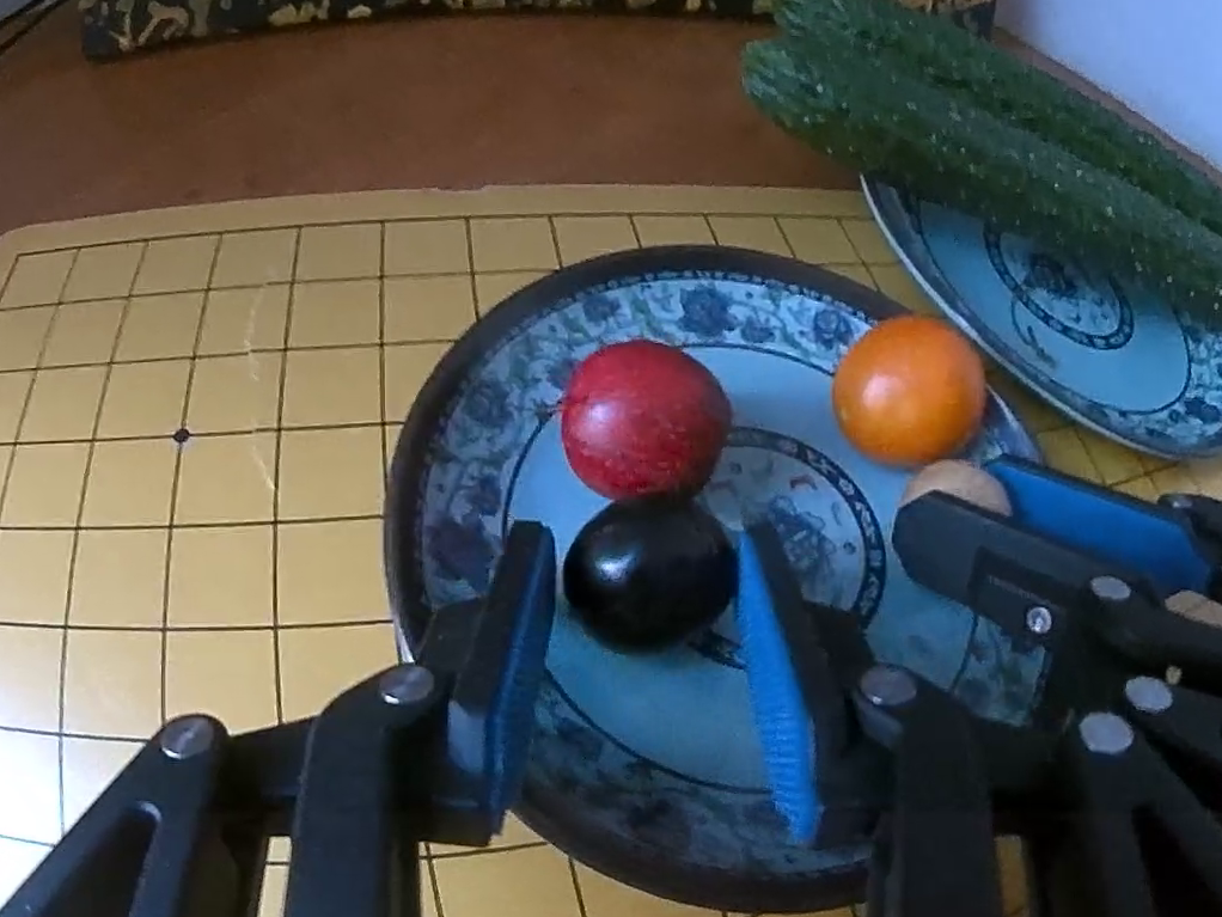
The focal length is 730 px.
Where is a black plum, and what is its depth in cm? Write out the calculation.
Pixel: (649, 575)
Opposite edges: (586, 625), (715, 518)
Span in the image = sqrt((715 - 586)^2 + (625 - 518)^2) = 168 px
Physical span ≈ 2.9 cm
Depth = focal length * physical span / span in the image = 730 * 2.9 / 168 = 12.6 cm
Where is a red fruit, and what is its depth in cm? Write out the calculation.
Pixel: (646, 419)
Opposite edges: (560, 427), (730, 409)
Span in the image = sqrt((730 - 560)^2 + (427 - 409)^2) = 171 px
Physical span ≈ 3.2 cm
Depth = focal length * physical span / span in the image = 730 * 3.2 / 171 = 13.7 cm
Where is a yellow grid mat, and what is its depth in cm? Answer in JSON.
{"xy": [166, 450], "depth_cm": 13.7}
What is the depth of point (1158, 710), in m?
0.07
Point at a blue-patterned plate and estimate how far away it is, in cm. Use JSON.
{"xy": [476, 402], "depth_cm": 14.9}
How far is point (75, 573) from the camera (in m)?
0.11
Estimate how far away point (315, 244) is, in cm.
18.4
